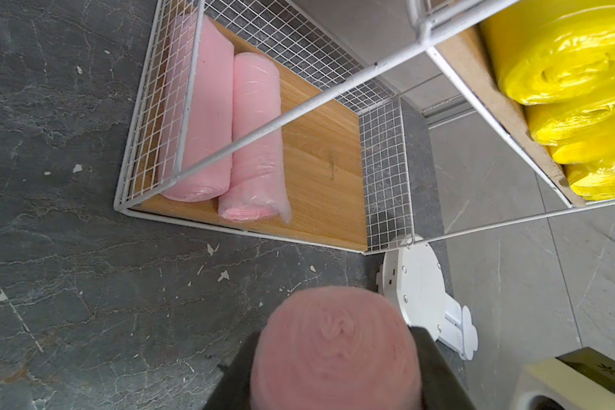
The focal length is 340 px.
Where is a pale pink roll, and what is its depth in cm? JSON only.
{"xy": [334, 371], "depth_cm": 6.9}
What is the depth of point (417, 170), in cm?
68.4
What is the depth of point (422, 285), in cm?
45.1
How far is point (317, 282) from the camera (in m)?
0.379
